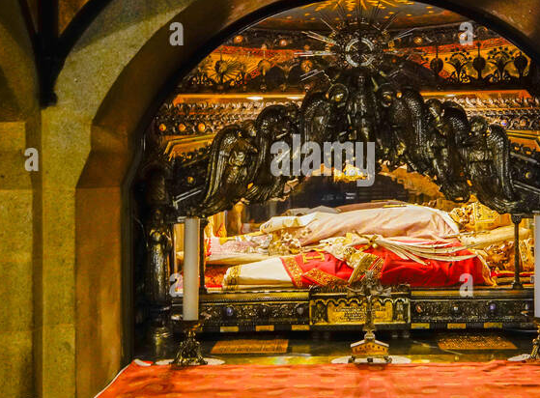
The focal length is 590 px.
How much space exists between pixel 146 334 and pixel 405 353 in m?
1.61

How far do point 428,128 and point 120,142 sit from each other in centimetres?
175

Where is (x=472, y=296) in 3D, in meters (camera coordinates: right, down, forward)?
(1.28, 0.61, 3.62)

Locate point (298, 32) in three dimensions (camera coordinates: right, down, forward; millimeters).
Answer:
(197, -1093, 3911)

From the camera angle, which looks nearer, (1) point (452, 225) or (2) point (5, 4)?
(2) point (5, 4)

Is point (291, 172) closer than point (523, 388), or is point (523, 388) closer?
point (523, 388)

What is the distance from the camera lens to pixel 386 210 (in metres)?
3.95

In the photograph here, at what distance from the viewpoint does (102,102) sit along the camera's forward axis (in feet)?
9.70

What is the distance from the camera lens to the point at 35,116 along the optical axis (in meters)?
2.91

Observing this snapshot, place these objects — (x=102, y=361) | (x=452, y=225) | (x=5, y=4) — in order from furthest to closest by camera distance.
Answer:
(x=452, y=225)
(x=102, y=361)
(x=5, y=4)

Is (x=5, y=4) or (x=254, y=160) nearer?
(x=5, y=4)

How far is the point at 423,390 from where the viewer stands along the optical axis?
287 centimetres

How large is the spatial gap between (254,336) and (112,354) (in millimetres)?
874

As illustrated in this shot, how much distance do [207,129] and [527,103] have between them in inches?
79.0

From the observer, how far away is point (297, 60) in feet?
12.3

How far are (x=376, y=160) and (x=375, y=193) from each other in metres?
0.59

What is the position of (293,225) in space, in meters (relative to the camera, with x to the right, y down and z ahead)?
(0.17, 0.18, 4.03)

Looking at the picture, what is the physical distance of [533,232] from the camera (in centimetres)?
344

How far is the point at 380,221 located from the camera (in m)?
3.93

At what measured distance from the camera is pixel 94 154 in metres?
3.01

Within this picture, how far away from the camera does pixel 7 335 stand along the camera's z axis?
2822 millimetres

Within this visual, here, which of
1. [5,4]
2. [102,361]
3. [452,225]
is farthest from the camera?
[452,225]

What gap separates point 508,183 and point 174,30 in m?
2.07
